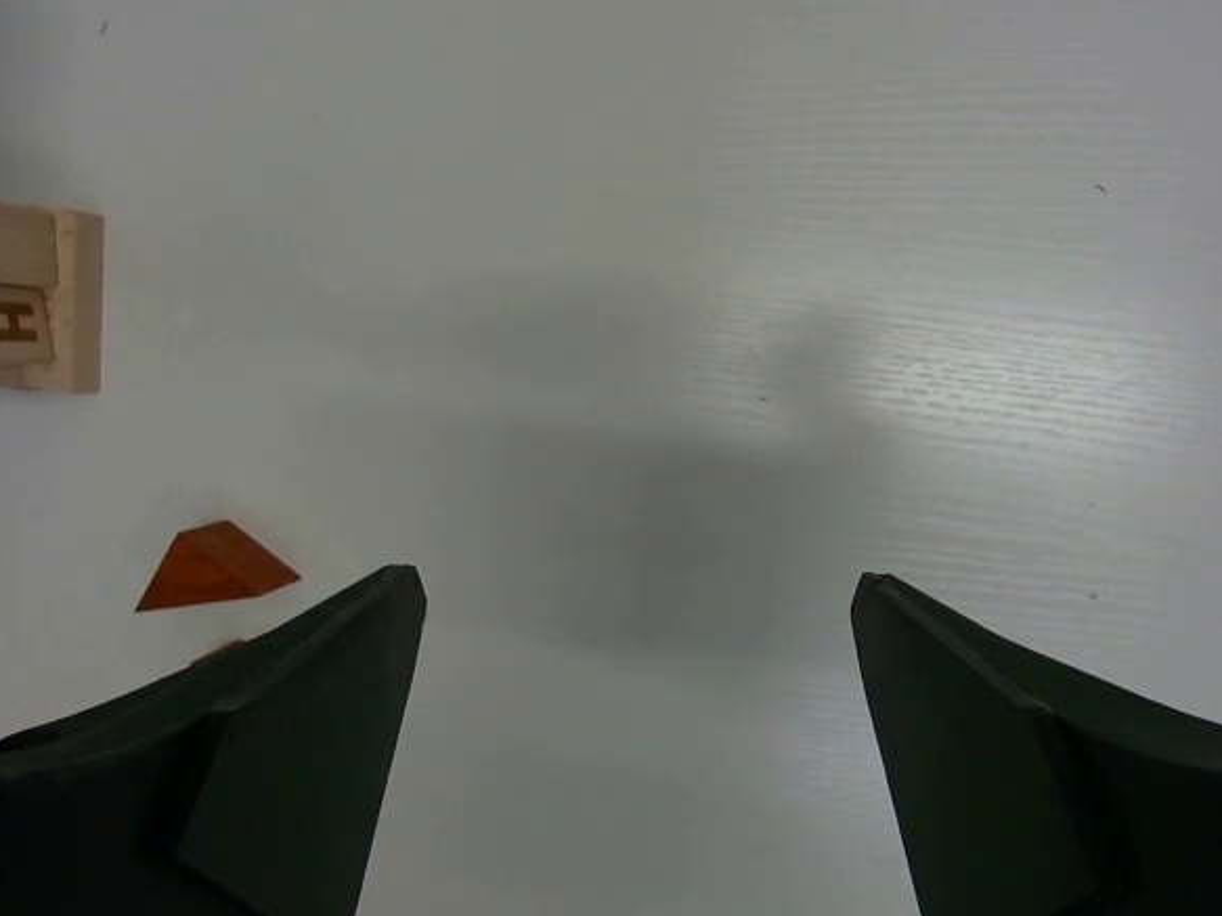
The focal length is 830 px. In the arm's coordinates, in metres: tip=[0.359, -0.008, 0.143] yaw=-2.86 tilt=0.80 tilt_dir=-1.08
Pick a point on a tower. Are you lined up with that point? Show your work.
Tower: at (34, 298)
Where the gripper would land if lowered straight down: (725, 500)
Gap right in the image ~ -0.274 m
Gap up in the image ~ 0.078 m
Image right, in the arm's axes = (cos(yaw), sin(yaw)) = (cos(-2.86), sin(-2.86)) = (-0.961, -0.278)
Image up, in the arm's axes = (-sin(yaw), cos(yaw)) = (0.278, -0.961)
Move = gap right * image right + gap up * image up = -0.274 * (-0.961, -0.278) + 0.078 * (0.278, -0.961) = (0.285, 0.001) m
Target = tip + move = (0.359, -0.008) + (0.285, 0.001) = (0.644, -0.007) m
Length of the move = sqrt(0.285**2 + 0.001**2) = 0.285 m
Lined up (within 0.02 m)? 0.285 >= 0.02, so no
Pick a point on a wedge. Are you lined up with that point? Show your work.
Wedge: at (210, 566)
Where the gripper would land if lowered straight down: (725, 500)
Gap right in the image ~ -0.196 m
Gap up in the image ~ -0.027 m
Image right, in the arm's axes = (cos(yaw), sin(yaw)) = (cos(-2.86), sin(-2.86)) = (-0.961, -0.278)
Image up, in the arm's axes = (-sin(yaw), cos(yaw)) = (0.278, -0.961)
Move = gap right * image right + gap up * image up = -0.196 * (-0.961, -0.278) + (-0.027) * (0.278, -0.961) = (0.181, 0.080) m
Target = tip + move = (0.359, -0.008) + (0.181, 0.080) = (0.540, 0.072) m
Length of the move = sqrt(0.181**2 + 0.080**2) = 0.198 m
Lined up (within 0.02 m)? 0.198 >= 0.02, so no
